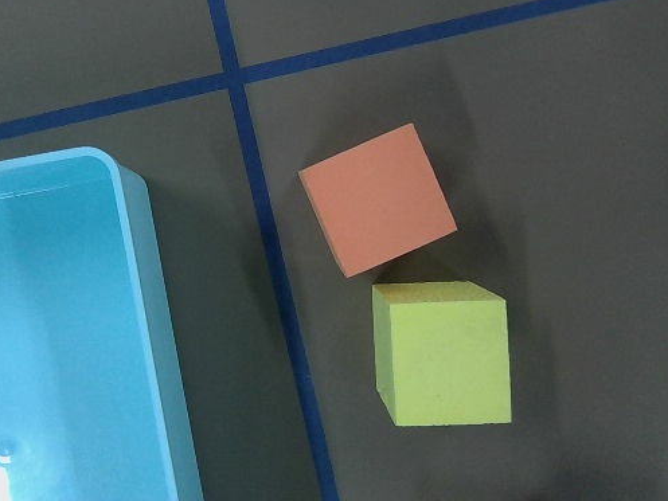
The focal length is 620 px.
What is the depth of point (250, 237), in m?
0.38
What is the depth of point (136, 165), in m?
0.38
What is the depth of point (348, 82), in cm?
38.1
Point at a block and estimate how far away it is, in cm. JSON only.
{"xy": [377, 199], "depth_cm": 32.3}
